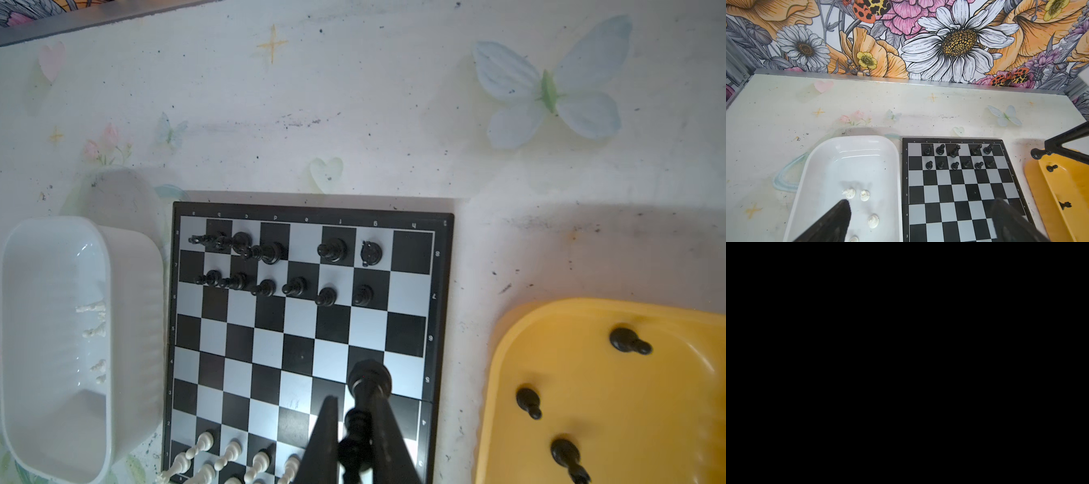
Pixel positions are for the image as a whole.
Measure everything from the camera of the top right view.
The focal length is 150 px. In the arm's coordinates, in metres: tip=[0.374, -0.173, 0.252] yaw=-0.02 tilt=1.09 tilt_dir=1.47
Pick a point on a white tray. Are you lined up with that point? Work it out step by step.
White tray: at (845, 146)
Where the gripper would land, going straight down: (902, 228)
Error right in the picture: about -0.132 m
Error up in the picture: about 0.134 m
Picture right, in the arm's axes = (cos(yaw), sin(yaw)) = (cos(-0.02), sin(-0.02)) = (1.000, -0.020)
Picture up, in the arm's axes = (-sin(yaw), cos(yaw)) = (0.020, 1.000)
Move = error right * picture right + error up * picture up = -0.132 * (1.000, -0.020) + 0.134 * (0.020, 1.000) = (-0.129, 0.137) m
New position = tip + move = (0.374, -0.173) + (-0.129, 0.137) = (0.245, -0.036) m
Distance to move = sqrt((-0.129)^2 + 0.137^2) = 0.188 m
Lined up (within 0.02 m)? 0.188 >= 0.02, so no
